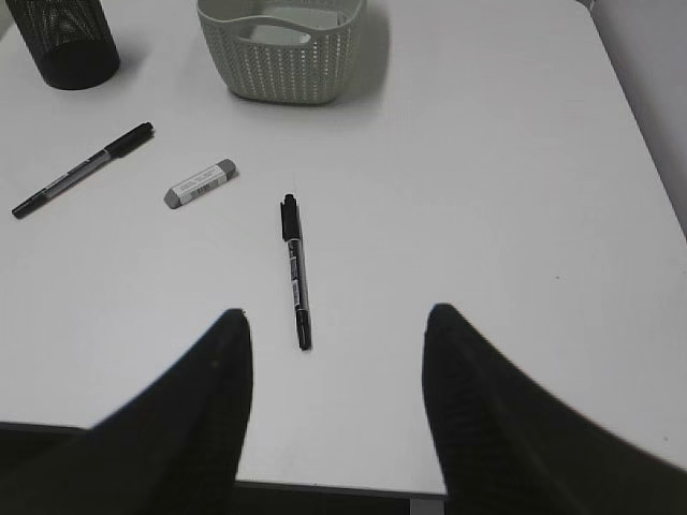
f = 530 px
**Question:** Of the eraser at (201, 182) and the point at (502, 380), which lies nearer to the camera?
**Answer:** the point at (502, 380)

